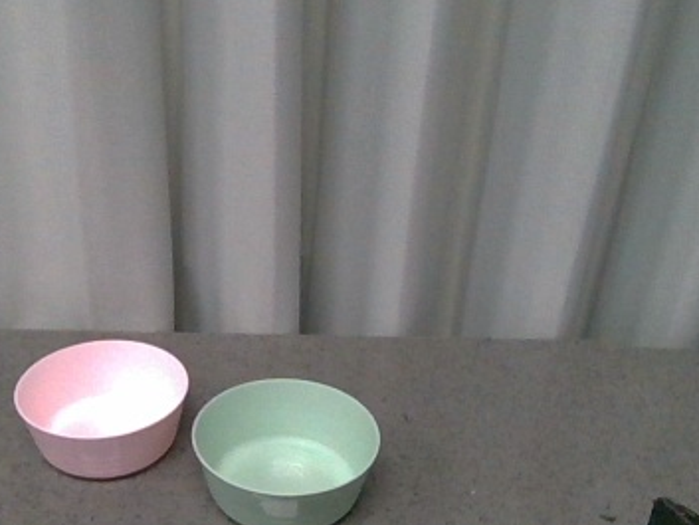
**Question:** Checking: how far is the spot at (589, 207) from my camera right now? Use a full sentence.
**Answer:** The camera's distance to the spot at (589, 207) comes out to 0.698 m.

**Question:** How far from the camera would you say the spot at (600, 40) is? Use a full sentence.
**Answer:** The depth of the spot at (600, 40) is 0.643 m.

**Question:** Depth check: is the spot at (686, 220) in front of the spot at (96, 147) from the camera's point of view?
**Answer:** No

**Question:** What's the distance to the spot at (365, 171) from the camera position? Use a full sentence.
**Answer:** The spot at (365, 171) sits 0.685 m from the camera.

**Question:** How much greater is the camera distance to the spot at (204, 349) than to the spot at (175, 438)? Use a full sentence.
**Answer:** The additional distance from the camera to the spot at (204, 349), beyond the spot at (175, 438), is 0.124 m.

